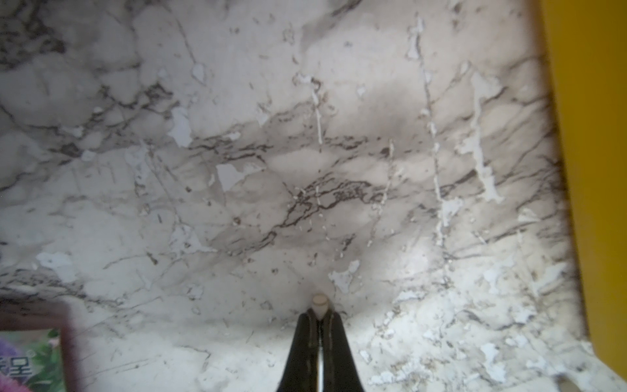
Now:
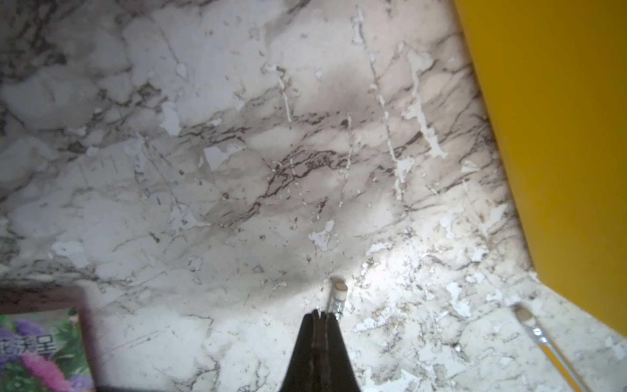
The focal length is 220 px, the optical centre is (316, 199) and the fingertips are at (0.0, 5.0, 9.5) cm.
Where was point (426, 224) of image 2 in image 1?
[467, 275]
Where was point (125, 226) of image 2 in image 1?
[120, 243]
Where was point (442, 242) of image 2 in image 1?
[482, 298]
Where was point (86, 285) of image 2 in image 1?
[71, 302]
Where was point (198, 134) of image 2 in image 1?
[212, 148]
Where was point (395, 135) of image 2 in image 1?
[444, 171]
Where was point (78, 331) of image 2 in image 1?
[58, 355]
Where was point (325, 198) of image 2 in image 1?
[352, 234]
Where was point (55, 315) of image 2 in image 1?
[33, 336]
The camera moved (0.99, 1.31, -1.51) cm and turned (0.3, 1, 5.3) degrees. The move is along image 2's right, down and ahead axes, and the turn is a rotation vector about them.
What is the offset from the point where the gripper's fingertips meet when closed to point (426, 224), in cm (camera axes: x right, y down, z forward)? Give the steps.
In image 1: (467, 275)
Lens distortion: small
With the camera's turn undone = (467, 275) rotated by (-0.3, -1, -5.3) degrees = (468, 261)
Disparity in x = 468 - 426 = 42 px
Pixels from centre = 468 - 316 = 152 px
Depth = (focal length * move right - pixels from centre * move ahead) / disparity = (220 * 0.99 - 152 * (-1.51)) / 42 = (217.8 - (-229.52)) / 42 = 447.32 / 42 = 10.7 cm
Right of the camera = (x - centre x) * depth / focal length = (426 - 316) * 10.7 / 220 = 5.3 cm
Down from the camera = (y - centre y) * depth / focal length = (224 - 199) * 10.7 / 220 = 1.2 cm
Offset = (right, down, depth) - fingertips = (5.3, 1.2, 10.7) - (0.0, 5.0, 9.5) = (5.3, -3.8, 1.2) cm
Would closing now pinch that exact spot? no
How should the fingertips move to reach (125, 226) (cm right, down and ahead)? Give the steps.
In image 1: (120, 243)
Lens distortion: small
With the camera's turn undone = (120, 243) rotated by (-0.3, -1, -5.3) degrees = (118, 263)
Disparity in y = 263 - 226 = 37 px
Pixels from centre = 263 - 199 = 64 px
Depth = (focal length * move down - pixels from centre * move ahead) / disparity = (220 * 1.31 - 64 * (-1.51)) / 37 = (288.2 - (-96.64)) / 37 = 384.84 / 37 = 10.4 cm
Right of the camera = (x - centre x) * depth / focal length = (125 - 316) * 10.4 / 220 = -9.0 cm
Down from the camera = (y - centre y) * depth / focal length = (226 - 199) * 10.4 / 220 = 1.3 cm
Offset = (right, down, depth) - fingertips = (-9.0, 1.3, 10.4) - (0.0, 5.0, 9.5) = (-9.0, -3.7, 0.9) cm
Would closing now pinch that exact spot? no
